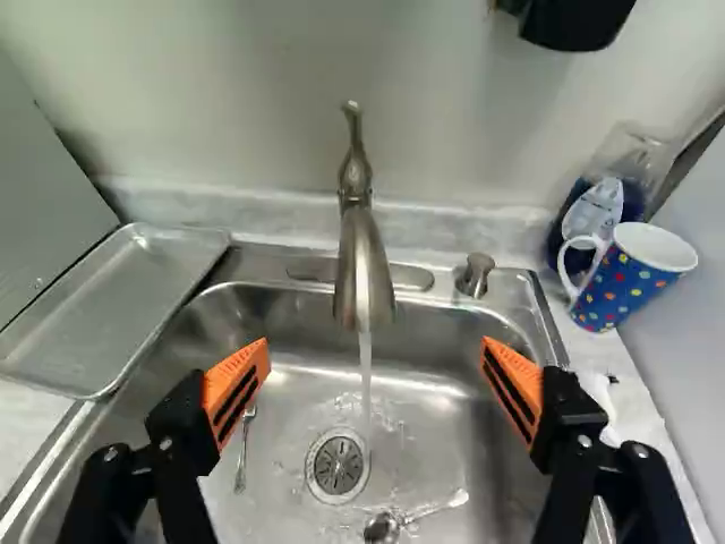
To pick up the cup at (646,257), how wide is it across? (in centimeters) 9.7 centimeters.
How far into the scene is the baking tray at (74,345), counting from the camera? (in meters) 0.382 meters.
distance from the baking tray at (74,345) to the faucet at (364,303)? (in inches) 18.3 inches.
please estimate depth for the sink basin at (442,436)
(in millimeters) 495 millimeters.
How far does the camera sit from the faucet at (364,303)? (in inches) 8.1 inches.
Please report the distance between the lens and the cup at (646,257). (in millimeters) 303 millimeters.
